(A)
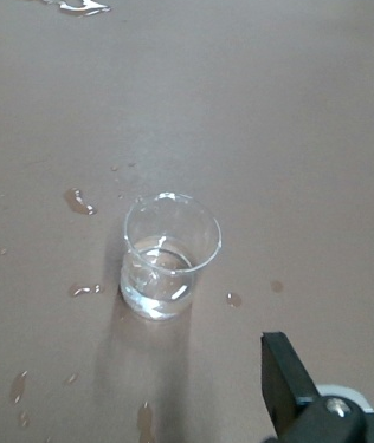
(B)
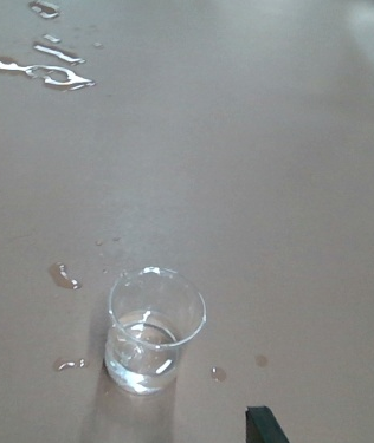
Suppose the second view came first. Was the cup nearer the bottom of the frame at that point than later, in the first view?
yes

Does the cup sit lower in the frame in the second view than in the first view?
yes

